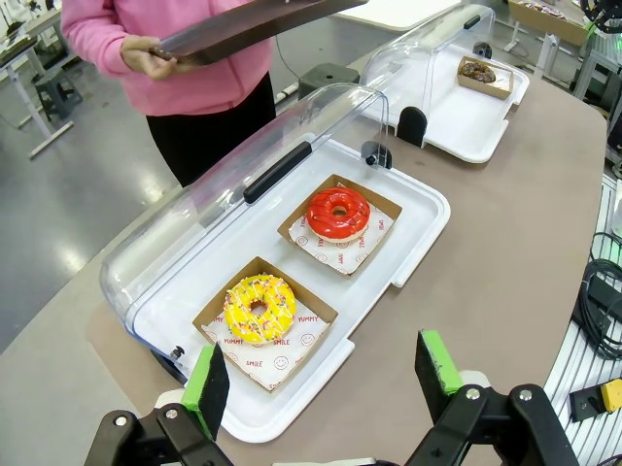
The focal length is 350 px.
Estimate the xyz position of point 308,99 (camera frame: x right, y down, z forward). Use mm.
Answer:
(-2, -181, 437)

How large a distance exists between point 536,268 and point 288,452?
450 mm

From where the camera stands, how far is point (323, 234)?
49.7 cm

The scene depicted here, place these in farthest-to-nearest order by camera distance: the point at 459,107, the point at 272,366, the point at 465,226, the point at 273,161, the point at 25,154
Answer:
the point at 25,154 → the point at 459,107 → the point at 465,226 → the point at 272,366 → the point at 273,161

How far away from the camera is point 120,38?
1.489 ft

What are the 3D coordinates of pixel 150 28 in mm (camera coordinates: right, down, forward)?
(-299, -391, 528)

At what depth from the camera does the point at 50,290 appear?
58.84 inches

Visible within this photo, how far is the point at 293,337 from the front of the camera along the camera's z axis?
43.9 cm

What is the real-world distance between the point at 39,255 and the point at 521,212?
2229 mm

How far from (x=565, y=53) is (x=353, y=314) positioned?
389.8 centimetres

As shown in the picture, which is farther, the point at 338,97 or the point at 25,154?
the point at 25,154

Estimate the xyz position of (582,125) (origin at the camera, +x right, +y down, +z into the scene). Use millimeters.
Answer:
(692, -286, 671)

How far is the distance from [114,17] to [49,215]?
182.5 cm

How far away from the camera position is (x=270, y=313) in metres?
0.429

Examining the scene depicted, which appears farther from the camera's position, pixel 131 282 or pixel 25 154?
pixel 25 154

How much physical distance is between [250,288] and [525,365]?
0.389 metres

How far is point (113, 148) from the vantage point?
2063 mm

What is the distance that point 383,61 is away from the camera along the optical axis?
22.07 inches

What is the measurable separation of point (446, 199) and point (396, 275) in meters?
0.164

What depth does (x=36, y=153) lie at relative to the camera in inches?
84.79

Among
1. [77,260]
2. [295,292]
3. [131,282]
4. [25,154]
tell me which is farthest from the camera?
[25,154]

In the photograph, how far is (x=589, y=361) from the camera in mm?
506
